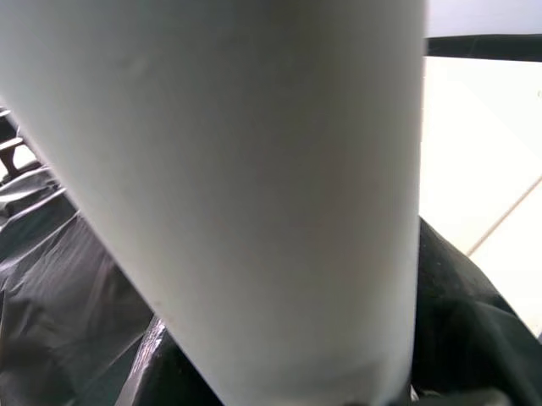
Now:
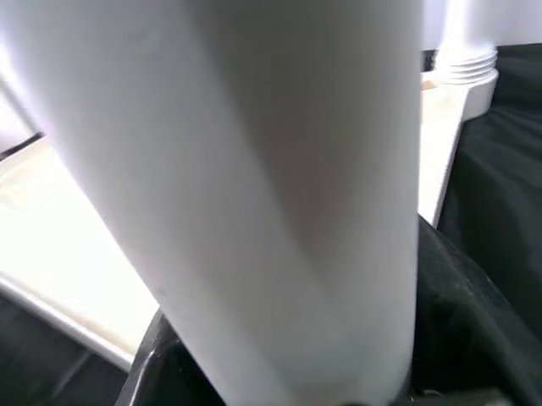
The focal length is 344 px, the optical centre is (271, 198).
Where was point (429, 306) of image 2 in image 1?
on the gripper
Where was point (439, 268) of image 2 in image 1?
on the gripper
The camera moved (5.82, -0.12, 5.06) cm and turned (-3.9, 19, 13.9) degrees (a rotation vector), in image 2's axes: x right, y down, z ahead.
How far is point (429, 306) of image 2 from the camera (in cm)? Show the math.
Same point in image 1: it moves with the camera, so can't triangulate
Depth ≈ 6.0 cm
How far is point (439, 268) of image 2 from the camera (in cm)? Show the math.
Same point in image 1: it moves with the camera, so can't triangulate
Depth ≈ 6.3 cm
